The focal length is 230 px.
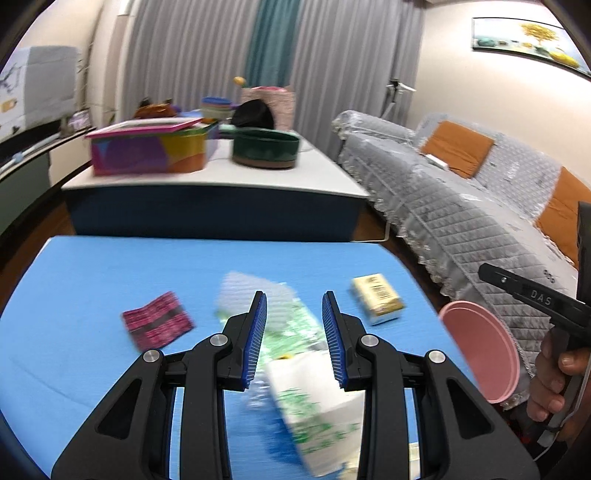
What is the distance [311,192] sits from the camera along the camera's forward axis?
1.187 feet

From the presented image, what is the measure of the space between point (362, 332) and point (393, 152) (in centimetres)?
124.6

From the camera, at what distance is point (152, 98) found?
148.0 centimetres

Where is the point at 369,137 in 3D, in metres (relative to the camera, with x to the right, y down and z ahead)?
(0.525, -0.732, 1.436)

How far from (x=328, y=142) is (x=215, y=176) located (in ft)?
6.71

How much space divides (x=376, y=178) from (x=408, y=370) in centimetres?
128.7

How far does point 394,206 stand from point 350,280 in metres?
0.85

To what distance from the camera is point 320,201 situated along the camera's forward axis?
1.228 ft

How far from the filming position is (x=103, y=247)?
28.9cm

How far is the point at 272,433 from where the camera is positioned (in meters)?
0.15

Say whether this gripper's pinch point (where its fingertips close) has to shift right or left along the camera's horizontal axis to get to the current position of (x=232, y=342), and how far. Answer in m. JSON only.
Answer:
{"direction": "left", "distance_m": 0.023}

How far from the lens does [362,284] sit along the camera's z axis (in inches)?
11.91

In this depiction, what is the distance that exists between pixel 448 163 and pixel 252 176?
4.569ft

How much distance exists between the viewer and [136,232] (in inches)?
13.08

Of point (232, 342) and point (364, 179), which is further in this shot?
point (364, 179)

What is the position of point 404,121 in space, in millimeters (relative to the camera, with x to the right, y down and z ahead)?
(1181, -1294, 2022)

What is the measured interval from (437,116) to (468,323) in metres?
1.80

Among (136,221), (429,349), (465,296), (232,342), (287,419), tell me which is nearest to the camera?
(232,342)

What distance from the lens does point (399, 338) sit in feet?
0.86

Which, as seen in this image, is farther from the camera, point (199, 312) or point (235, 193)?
point (235, 193)

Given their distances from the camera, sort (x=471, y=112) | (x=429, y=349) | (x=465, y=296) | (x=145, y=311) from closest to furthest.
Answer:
(x=145, y=311) < (x=429, y=349) < (x=465, y=296) < (x=471, y=112)

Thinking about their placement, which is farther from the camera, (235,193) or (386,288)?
(235,193)

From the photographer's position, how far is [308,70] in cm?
166.7

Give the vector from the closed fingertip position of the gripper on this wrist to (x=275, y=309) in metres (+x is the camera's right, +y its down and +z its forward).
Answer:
(-0.022, 0.040, 0.107)

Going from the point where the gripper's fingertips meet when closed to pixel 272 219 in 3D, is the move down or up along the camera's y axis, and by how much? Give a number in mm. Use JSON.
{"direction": "up", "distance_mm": 69}

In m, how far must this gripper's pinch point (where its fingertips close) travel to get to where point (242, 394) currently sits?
0.13

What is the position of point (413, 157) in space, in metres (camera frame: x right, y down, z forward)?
(0.647, -0.456, 1.073)
